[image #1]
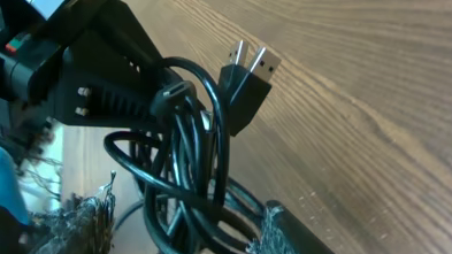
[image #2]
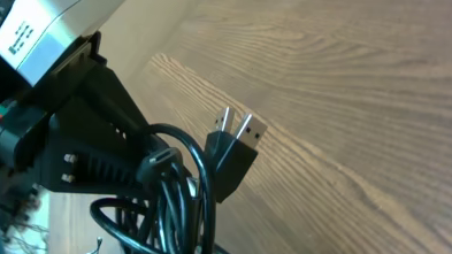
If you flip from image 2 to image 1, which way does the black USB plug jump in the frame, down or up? up
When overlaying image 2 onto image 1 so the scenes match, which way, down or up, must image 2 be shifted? up
